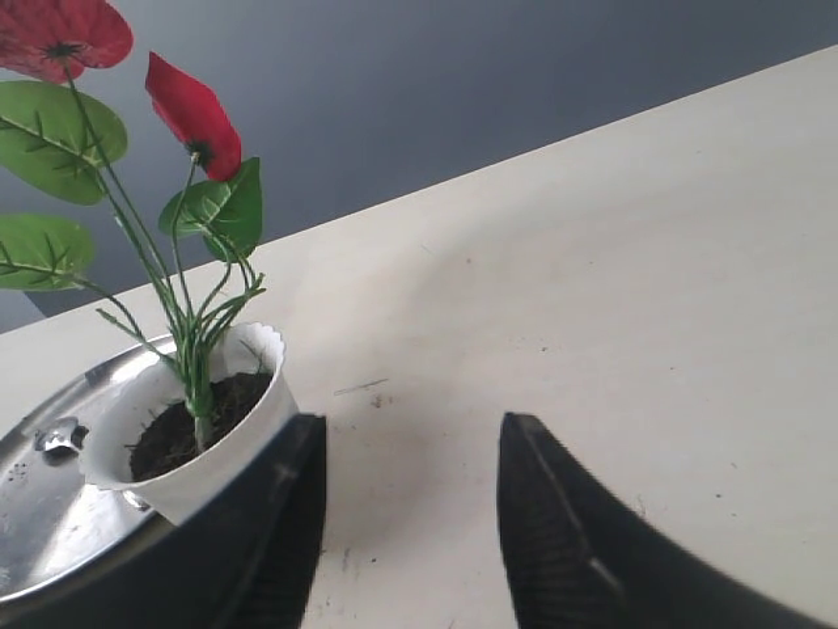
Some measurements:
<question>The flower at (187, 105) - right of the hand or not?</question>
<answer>no</answer>
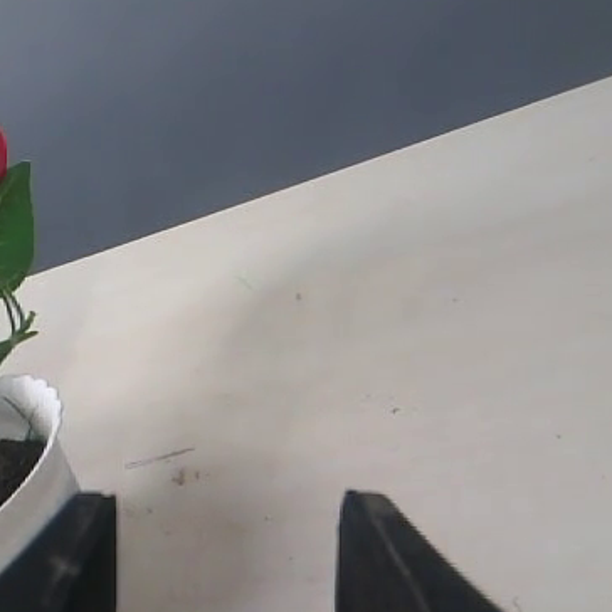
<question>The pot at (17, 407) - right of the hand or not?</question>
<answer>no</answer>
